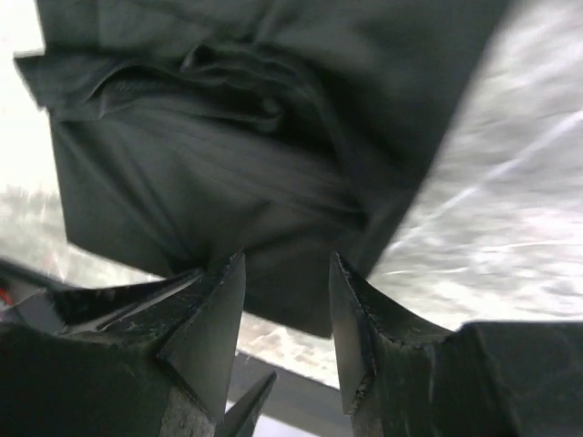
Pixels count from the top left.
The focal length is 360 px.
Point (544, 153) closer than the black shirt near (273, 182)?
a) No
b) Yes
b
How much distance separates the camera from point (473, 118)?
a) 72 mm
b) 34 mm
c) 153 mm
c
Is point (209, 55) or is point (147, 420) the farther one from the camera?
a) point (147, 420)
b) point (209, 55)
b
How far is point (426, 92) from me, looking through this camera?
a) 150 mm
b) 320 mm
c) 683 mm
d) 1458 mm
a
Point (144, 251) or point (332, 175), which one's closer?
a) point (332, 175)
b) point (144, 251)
a
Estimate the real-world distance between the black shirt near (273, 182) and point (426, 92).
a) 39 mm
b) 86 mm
b
